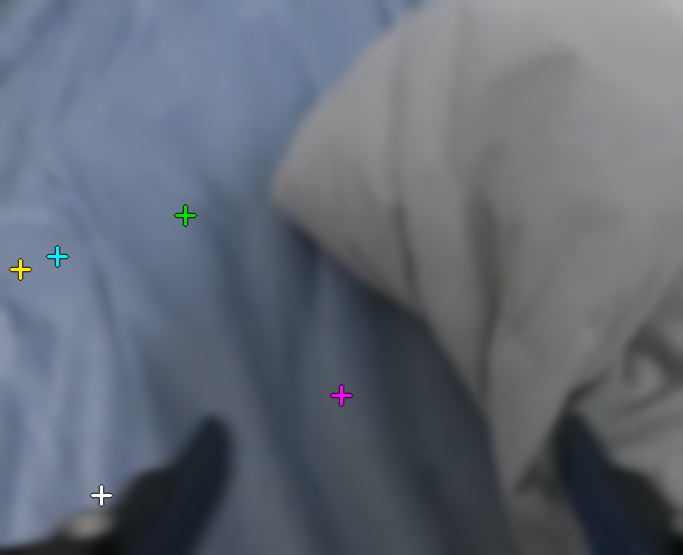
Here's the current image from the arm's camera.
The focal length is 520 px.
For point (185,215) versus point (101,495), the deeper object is point (185,215).
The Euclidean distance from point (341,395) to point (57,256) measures 20.9 centimeters.
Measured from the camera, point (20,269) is 30.0 centimeters away.
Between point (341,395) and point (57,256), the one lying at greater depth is point (57,256).
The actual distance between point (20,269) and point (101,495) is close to 16.8 centimeters.
